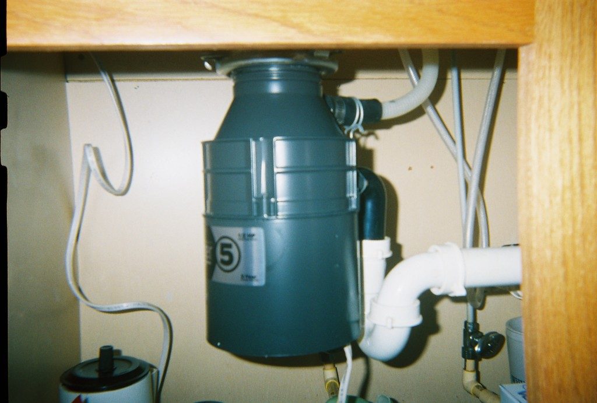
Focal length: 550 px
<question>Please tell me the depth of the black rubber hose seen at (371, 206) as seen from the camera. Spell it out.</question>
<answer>Sixty-three centimetres</answer>
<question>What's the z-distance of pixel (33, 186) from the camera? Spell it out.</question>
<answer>Sixty-four centimetres</answer>
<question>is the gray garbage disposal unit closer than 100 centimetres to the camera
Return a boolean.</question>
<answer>True</answer>
